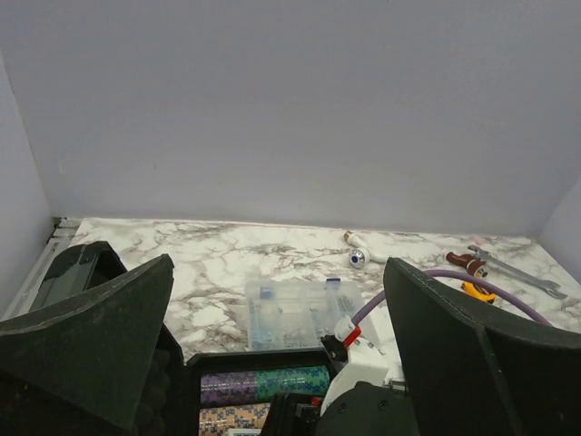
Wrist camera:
<question>The spot at pixel (50, 333) — depth?</question>
<answer>Approx. 76 millimeters</answer>
<question>In this picture, how far from the camera is the spot at pixel (179, 244)?</question>
<answer>Approx. 708 millimeters</answer>
<question>Need depth of the spot at pixel (238, 328) from the camera.</question>
<answer>Approx. 574 millimeters</answer>
<question>depth of the spot at pixel (562, 260) relative to the spot at pixel (79, 55), how much more</question>
<answer>Approx. 319 millimeters</answer>
<question>Please compute the straight-line distance between the spot at pixel (179, 244) and the spot at pixel (371, 262).</question>
<answer>Approx. 401 millimeters</answer>
<question>How far away from the viewer does the spot at pixel (106, 344) sit?</question>
<answer>Approx. 98 millimeters</answer>
<question>From this vantage point, how far off is the spot at pixel (371, 262)?</question>
<answer>Approx. 760 millimeters</answer>
<question>what's the real distance the spot at pixel (79, 55) to the spot at pixel (50, 333)</question>
<answer>Approx. 637 millimeters</answer>
